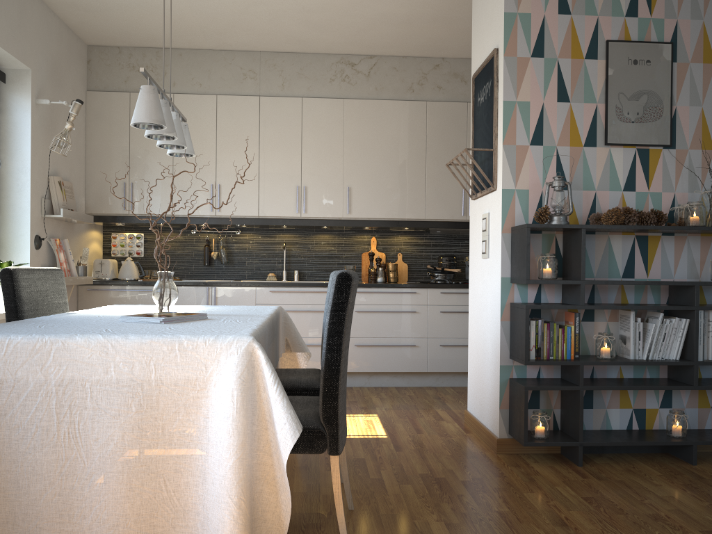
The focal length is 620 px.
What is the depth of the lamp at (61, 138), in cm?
419.8
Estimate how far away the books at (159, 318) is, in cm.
235.5
